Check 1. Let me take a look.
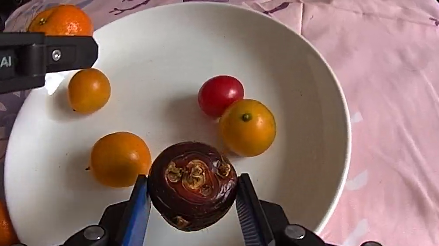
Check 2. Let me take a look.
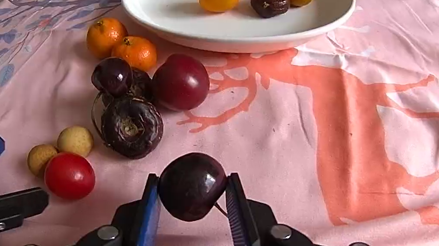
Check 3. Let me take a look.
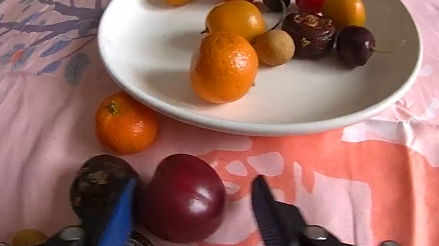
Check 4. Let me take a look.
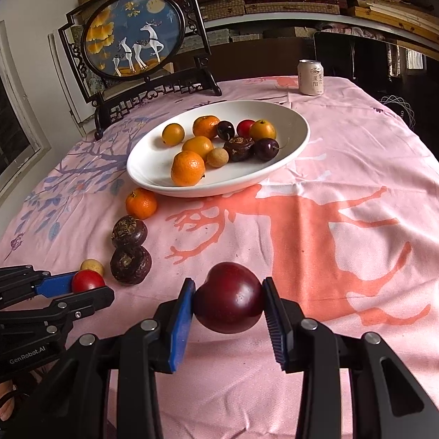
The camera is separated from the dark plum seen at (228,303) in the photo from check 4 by 10.3 cm.
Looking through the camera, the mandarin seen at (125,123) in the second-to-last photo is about 14.3 cm away.
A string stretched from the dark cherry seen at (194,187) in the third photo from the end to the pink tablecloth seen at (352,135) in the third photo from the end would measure 12.4 cm.
